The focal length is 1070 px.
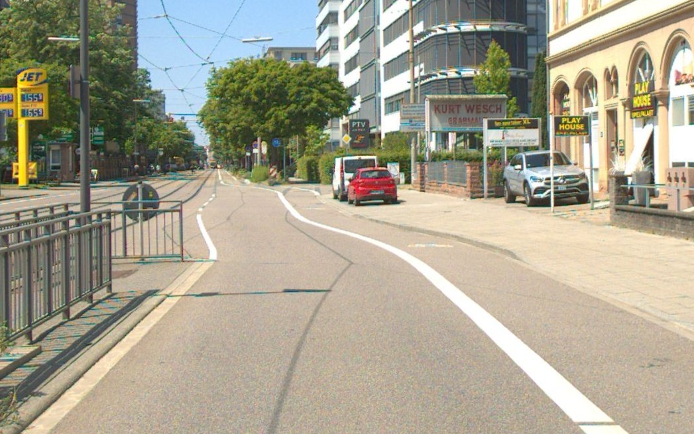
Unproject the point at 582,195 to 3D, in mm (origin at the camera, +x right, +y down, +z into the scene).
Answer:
(7179, -623, 32532)

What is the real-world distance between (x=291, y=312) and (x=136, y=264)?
6.31 m

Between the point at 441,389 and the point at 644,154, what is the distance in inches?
975

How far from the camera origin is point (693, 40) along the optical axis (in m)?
26.1

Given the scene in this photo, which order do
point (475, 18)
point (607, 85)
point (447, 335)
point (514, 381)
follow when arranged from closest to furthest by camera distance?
point (514, 381), point (447, 335), point (607, 85), point (475, 18)

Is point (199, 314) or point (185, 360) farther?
point (199, 314)

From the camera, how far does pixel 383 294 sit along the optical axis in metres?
12.7

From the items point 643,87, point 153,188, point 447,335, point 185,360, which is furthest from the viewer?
point 643,87

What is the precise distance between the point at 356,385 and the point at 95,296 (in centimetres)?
534

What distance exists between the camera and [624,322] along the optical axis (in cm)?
1054

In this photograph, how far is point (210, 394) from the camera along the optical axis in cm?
719

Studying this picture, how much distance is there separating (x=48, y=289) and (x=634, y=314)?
5865mm

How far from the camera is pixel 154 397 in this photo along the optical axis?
23.1ft

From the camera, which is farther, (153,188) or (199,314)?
(153,188)

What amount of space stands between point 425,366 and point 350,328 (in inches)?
76.9

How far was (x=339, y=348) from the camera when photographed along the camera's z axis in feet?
29.2

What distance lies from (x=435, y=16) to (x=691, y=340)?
228 feet

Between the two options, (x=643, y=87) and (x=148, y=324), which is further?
(x=643, y=87)

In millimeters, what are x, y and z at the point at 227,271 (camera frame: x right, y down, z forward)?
(-1707, 743, 15442)

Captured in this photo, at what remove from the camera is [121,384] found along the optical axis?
7.46 meters

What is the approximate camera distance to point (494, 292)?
511 inches

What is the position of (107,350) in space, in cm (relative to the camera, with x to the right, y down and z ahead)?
(-195, 103, 878)

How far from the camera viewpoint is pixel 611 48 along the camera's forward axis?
1286 inches
